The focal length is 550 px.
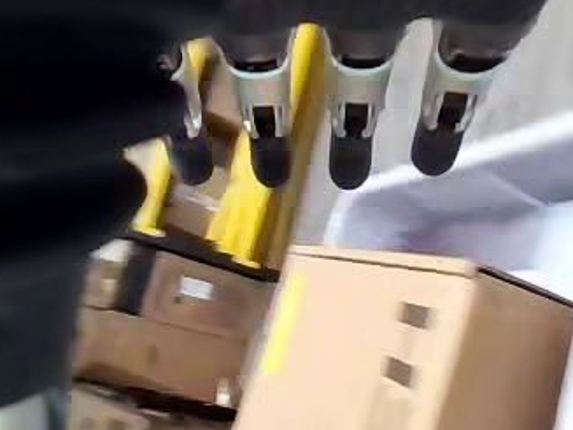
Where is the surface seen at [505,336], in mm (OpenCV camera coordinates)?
(119, 67, 302)

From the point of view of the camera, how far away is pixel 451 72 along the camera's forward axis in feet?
0.419

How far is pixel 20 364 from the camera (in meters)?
0.079

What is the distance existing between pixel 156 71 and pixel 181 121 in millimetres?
11

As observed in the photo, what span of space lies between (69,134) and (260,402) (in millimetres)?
479

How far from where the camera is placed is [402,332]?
0.339 metres

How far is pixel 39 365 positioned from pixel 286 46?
0.082 meters

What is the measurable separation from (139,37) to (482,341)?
0.912ft

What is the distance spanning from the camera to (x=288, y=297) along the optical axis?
52.5 cm

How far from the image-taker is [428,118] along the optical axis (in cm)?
15.4

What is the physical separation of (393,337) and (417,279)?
4.0cm

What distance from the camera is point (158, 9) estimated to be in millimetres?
63

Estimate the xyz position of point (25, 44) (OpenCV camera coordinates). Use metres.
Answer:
(-0.027, -0.017, 0.058)

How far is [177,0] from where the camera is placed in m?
0.064

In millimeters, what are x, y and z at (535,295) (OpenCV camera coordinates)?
(137, 45, 307)

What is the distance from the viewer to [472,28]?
9.5 centimetres

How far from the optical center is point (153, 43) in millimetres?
66
